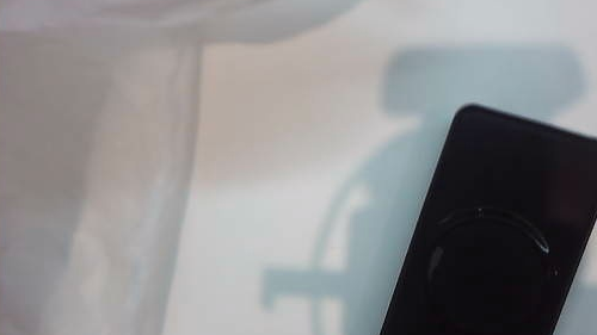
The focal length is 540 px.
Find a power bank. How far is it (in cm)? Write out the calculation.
Location: (493, 274)
Opposite edges: (409, 244), (565, 301)
Apparent size = √((565 − 409)² + (301 − 244)²) = 166 px
Physical size ≈ 7.1 cm
Distance from the camera = focal length × physical size / apparent size = 540 × 7.1 / 166 = 23.1 cm
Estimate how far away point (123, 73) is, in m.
0.274
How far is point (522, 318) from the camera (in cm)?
23.4
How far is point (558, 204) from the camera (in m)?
0.231
